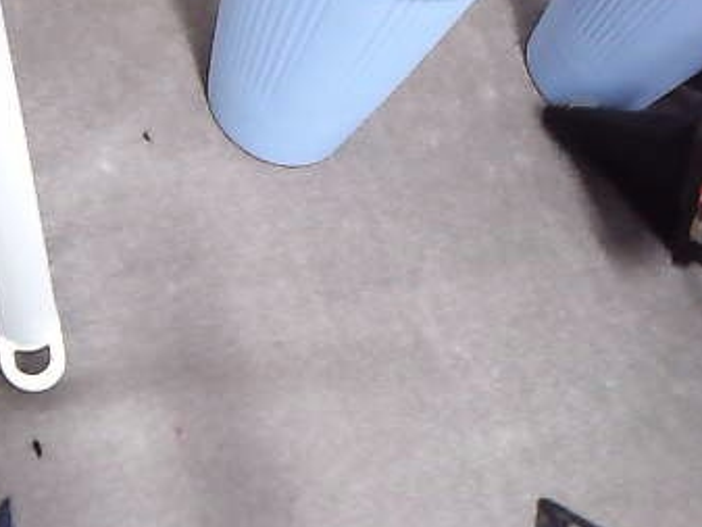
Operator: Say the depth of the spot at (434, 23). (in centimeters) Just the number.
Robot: 28.1
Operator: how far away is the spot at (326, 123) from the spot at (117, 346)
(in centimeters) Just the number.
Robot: 10.3
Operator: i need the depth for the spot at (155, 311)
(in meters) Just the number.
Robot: 0.307
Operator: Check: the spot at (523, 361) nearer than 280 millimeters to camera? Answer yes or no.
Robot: No
